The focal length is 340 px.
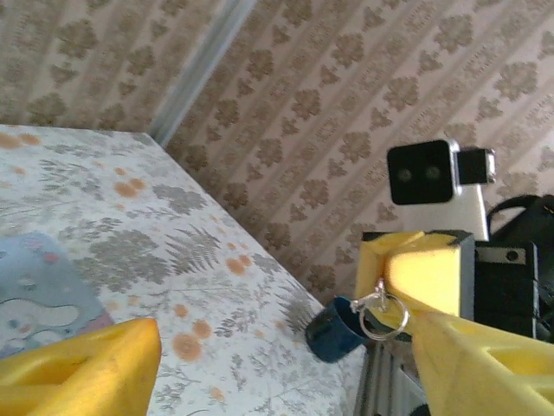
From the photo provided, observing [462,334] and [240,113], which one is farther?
[240,113]

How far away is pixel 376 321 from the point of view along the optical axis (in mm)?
177

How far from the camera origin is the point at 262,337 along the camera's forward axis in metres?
0.53

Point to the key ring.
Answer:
[381,316]

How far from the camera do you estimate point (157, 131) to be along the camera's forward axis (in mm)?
842

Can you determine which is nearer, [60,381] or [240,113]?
[60,381]

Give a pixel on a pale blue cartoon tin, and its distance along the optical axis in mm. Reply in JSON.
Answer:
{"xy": [35, 303], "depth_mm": 273}

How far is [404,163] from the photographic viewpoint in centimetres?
22.6

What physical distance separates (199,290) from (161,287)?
0.06m

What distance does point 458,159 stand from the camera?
0.21 meters

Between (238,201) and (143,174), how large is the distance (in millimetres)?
237

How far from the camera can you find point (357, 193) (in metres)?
0.72

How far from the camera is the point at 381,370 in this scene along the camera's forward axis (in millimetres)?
676

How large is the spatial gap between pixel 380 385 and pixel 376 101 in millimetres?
553

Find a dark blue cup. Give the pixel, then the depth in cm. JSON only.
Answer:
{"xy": [333, 331], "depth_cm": 55.8}

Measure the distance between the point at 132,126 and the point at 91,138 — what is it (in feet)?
0.50

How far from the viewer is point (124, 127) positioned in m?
0.77

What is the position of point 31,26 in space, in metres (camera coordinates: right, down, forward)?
(-0.351, -0.257, 0.473)

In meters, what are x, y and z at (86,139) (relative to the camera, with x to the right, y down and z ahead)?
(-0.366, -0.129, 0.631)

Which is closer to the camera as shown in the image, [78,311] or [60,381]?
[60,381]
